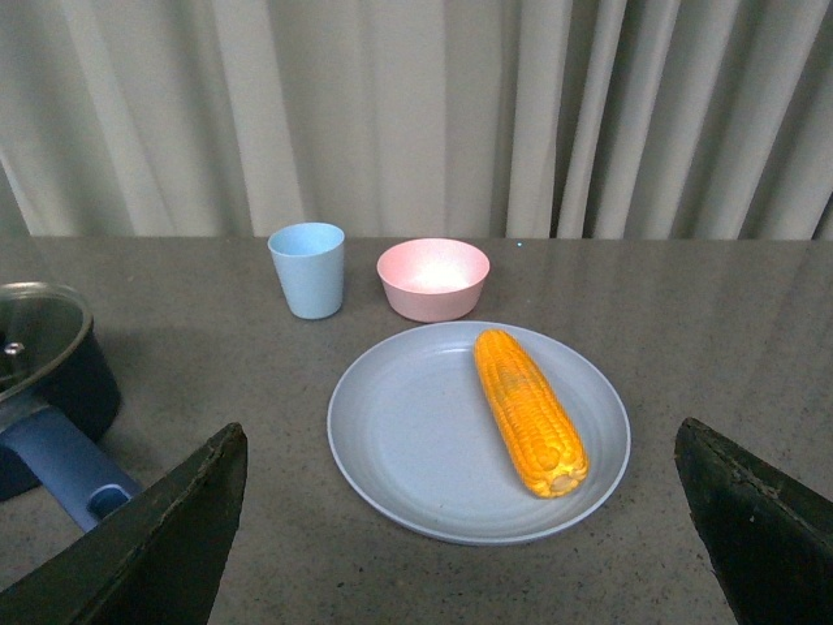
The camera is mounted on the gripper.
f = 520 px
<question>narrower than 7.5 centimeters, the corn? Write 1 for yes and 0 for no.</question>
<answer>1</answer>
